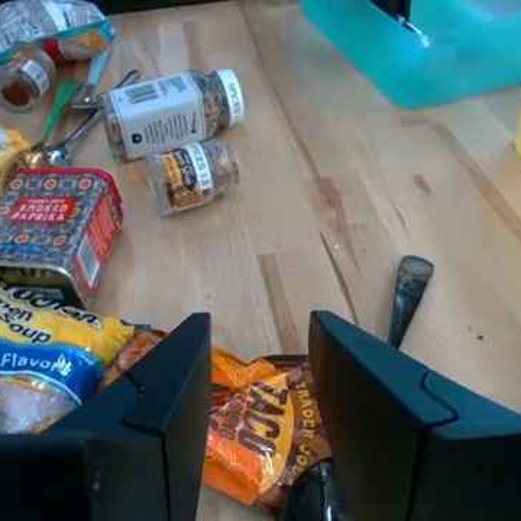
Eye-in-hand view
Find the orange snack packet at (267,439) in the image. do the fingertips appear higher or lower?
higher
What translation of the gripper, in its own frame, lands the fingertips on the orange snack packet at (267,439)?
0.8cm to the right, 9.4cm down, 7.3cm forward
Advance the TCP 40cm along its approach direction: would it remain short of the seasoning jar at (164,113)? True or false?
false
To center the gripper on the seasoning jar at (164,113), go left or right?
left
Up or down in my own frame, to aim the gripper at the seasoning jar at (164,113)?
up
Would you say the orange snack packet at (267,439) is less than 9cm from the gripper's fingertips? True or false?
false
